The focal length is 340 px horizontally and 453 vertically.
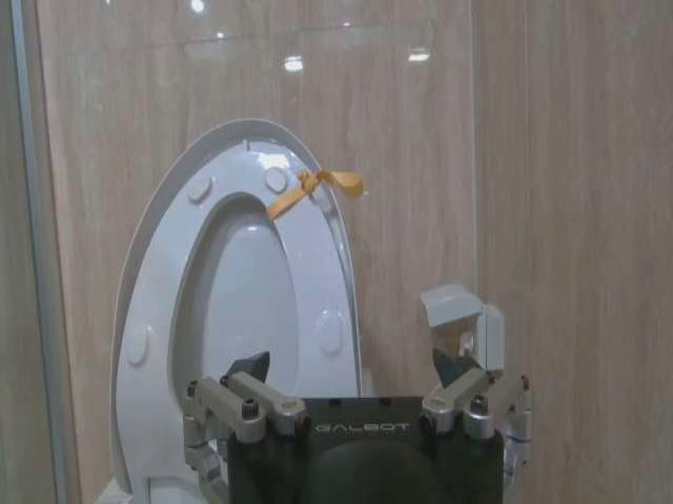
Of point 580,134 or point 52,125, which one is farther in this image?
point 52,125

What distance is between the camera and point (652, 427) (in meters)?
0.356

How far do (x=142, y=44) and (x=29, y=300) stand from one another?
0.557m

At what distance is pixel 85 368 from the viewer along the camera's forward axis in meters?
0.889

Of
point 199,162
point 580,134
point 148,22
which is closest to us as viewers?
point 580,134

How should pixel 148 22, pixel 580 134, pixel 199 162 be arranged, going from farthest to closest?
pixel 148 22 → pixel 199 162 → pixel 580 134

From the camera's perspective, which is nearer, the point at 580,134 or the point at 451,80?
the point at 580,134

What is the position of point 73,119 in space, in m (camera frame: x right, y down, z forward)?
(-0.684, -0.260, 0.860)

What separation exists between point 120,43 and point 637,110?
1.019m

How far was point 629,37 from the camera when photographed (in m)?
0.371

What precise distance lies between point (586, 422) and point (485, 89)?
0.539 meters

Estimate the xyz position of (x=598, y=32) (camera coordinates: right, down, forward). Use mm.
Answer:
(314, -205, 415)

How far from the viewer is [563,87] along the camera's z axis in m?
0.485

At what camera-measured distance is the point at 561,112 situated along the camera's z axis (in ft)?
1.613

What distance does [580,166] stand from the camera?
451 millimetres

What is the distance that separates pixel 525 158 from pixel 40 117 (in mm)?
1111

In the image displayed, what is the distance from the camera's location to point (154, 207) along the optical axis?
0.579 m

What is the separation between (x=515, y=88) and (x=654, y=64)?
0.288 meters

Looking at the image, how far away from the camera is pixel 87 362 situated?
2.915 feet

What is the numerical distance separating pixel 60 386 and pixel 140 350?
58.7cm

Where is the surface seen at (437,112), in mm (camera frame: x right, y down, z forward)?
(237, -263, 837)

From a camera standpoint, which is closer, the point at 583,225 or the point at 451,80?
the point at 583,225

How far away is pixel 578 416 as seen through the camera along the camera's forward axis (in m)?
0.474
